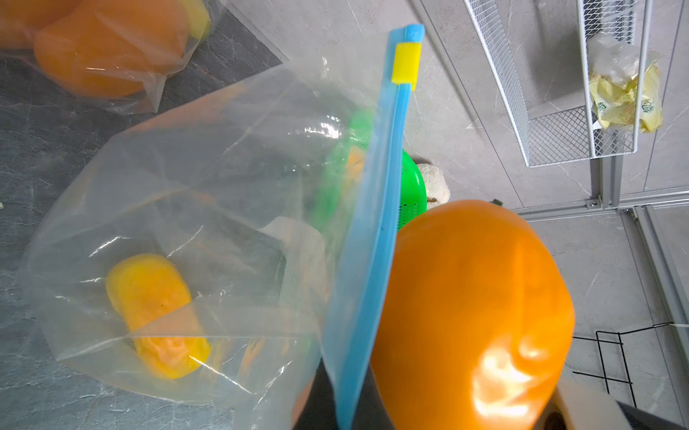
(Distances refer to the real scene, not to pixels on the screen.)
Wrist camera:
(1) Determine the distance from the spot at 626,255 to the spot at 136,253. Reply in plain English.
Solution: Approximately 101.1 cm.
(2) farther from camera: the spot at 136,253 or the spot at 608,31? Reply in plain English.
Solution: The spot at 608,31 is the farther one.
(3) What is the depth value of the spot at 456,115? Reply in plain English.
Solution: Estimated at 51.2 cm.
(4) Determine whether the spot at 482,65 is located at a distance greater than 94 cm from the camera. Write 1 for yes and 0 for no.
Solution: 0
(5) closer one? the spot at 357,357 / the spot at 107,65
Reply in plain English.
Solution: The nearer one is the spot at 357,357.
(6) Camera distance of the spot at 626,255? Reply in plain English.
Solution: 62.0 cm or so.
